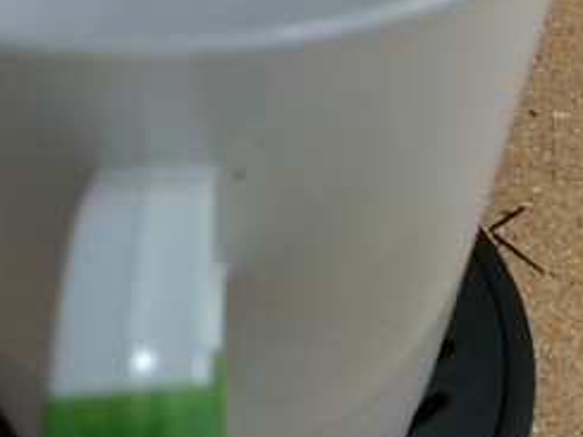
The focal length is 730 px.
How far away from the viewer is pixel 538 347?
160 mm

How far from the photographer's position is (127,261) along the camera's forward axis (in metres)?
0.040

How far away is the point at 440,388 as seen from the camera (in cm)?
11.9

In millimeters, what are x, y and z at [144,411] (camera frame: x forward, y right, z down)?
(34, -7, 9)

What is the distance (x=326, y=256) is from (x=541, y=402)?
11.1cm

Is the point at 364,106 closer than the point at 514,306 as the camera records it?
Yes

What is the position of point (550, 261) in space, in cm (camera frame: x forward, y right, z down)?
(17.7, 6.3, 1.1)

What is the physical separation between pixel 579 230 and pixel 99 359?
0.171 m

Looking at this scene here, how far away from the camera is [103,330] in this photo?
0.036m

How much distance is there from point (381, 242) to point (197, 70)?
24 millimetres

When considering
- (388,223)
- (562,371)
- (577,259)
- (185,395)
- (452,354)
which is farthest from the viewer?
(577,259)

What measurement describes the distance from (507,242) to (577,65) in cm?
8.8

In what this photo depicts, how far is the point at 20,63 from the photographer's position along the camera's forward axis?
0.040 metres

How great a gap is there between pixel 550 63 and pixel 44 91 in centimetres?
22.4

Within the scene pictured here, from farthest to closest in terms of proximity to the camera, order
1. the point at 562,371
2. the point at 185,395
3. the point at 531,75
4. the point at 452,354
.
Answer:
1. the point at 531,75
2. the point at 562,371
3. the point at 452,354
4. the point at 185,395

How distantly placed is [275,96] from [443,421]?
85mm

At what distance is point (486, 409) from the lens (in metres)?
0.116

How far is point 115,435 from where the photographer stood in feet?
0.111

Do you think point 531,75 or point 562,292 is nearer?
point 562,292

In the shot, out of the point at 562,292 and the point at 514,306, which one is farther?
the point at 562,292

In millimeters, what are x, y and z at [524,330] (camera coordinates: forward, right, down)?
(127, 41, 20)

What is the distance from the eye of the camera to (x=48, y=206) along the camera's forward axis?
1.90 inches

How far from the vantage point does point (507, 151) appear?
0.676ft
